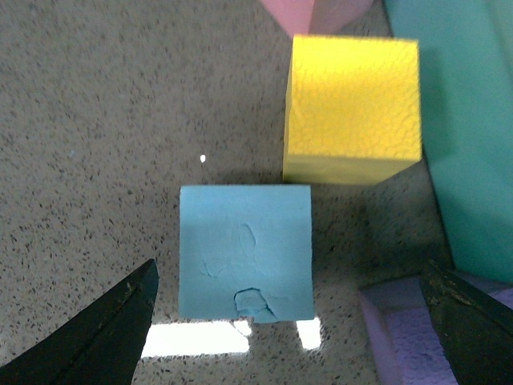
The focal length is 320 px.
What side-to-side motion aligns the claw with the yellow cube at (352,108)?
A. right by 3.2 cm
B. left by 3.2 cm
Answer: A.
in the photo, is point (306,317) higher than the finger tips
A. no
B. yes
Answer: A.
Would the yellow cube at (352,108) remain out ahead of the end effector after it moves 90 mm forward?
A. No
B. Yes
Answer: A.
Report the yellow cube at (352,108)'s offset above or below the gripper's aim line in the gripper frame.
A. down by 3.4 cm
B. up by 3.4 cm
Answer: B.
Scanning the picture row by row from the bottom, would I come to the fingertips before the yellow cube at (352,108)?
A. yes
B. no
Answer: A.
